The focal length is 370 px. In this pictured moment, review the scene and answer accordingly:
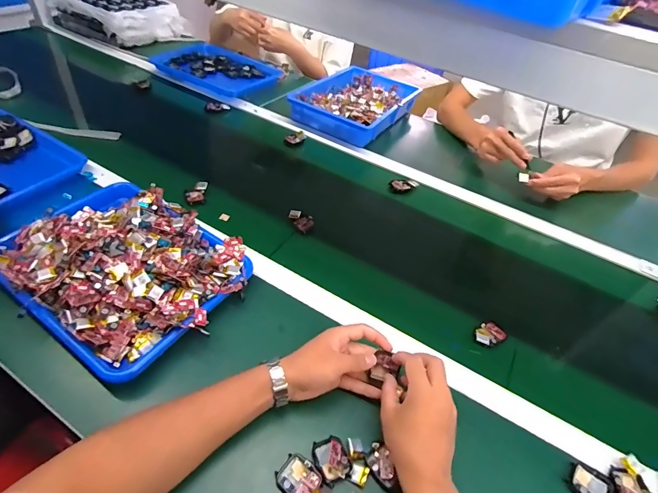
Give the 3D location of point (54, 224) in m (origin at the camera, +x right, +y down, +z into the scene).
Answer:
(-0.418, -0.034, 0.560)

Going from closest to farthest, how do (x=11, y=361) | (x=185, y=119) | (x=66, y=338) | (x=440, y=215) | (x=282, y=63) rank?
1. (x=66, y=338)
2. (x=11, y=361)
3. (x=440, y=215)
4. (x=185, y=119)
5. (x=282, y=63)

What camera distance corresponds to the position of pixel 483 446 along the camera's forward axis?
1.682 ft

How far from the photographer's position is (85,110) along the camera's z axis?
56.37 inches

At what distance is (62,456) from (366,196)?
658 millimetres

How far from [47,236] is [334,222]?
51.2 centimetres

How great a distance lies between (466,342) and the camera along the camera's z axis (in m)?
0.576

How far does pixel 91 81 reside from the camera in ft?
4.483

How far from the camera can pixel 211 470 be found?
393mm

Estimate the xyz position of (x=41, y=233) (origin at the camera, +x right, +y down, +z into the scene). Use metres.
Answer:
(-0.424, -0.019, 0.541)

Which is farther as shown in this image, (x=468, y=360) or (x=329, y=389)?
(x=468, y=360)

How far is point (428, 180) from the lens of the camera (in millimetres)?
853

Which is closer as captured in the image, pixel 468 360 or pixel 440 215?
pixel 468 360

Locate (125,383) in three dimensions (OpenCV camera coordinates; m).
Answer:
(-0.245, 0.165, 0.442)

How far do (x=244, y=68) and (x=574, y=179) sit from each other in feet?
2.950

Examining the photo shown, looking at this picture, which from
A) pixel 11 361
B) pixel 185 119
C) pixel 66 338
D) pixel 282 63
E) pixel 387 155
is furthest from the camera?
pixel 282 63

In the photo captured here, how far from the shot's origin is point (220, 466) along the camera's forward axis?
39.6cm

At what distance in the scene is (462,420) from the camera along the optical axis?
0.539 m

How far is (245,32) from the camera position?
112.3 centimetres

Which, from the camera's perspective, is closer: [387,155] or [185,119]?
[185,119]

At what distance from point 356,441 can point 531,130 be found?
3.003 feet

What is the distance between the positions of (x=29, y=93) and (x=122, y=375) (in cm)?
145.1

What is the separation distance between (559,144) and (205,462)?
1041 mm
